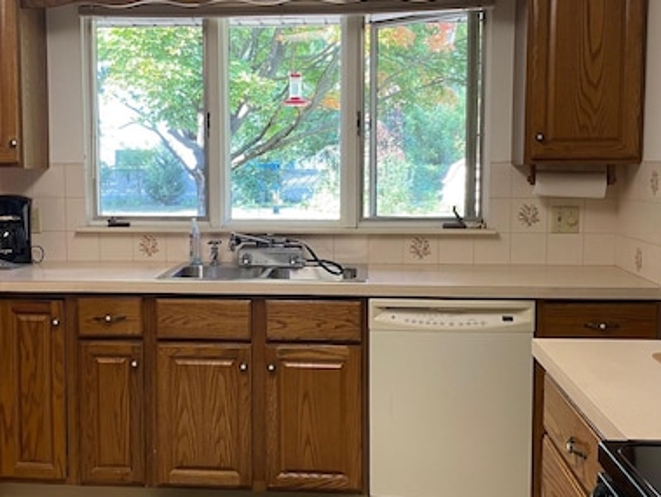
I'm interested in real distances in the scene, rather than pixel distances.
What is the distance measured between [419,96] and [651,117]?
0.93 meters

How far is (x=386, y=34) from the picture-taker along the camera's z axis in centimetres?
338

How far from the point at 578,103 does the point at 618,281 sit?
2.26ft

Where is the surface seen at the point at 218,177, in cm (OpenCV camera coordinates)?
(-49, -31, 345)

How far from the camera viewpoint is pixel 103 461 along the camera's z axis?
9.68 ft

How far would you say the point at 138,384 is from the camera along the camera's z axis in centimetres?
292

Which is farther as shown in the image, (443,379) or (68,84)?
(68,84)

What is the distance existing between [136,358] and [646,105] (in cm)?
213

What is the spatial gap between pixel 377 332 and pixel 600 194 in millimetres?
1109

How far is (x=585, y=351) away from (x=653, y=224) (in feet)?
4.07

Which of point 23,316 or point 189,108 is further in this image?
point 189,108

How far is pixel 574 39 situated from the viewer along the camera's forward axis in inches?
119

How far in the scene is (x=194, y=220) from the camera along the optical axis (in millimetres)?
3370

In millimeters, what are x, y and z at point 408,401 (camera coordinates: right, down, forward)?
(283, 557, 2883)

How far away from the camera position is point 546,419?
1.99 m

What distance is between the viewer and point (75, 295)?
2.89 metres

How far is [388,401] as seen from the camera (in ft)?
9.48

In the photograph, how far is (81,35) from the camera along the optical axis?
337cm

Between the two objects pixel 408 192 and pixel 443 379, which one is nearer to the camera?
pixel 443 379

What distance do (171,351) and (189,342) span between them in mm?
73

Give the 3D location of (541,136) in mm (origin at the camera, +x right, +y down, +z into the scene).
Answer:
(806, -428, 3069)
